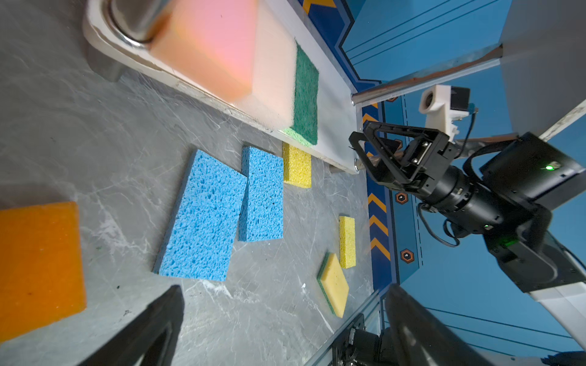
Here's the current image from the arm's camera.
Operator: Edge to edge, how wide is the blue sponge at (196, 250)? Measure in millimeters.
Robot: approx. 75 millimeters
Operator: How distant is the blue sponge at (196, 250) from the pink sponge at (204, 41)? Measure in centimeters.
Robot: approx. 17.5 centimeters
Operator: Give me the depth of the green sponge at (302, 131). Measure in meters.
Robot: approx. 0.265 meters
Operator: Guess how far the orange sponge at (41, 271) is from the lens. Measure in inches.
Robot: approx. 4.9 inches
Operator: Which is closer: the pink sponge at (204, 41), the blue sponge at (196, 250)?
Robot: the pink sponge
